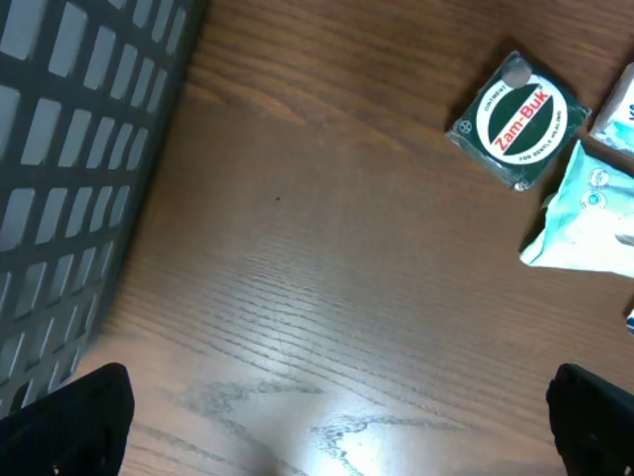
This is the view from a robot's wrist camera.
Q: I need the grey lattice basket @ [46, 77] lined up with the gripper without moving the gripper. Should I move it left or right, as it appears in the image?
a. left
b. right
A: b
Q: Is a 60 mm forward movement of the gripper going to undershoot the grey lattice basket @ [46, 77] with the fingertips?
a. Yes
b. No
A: a
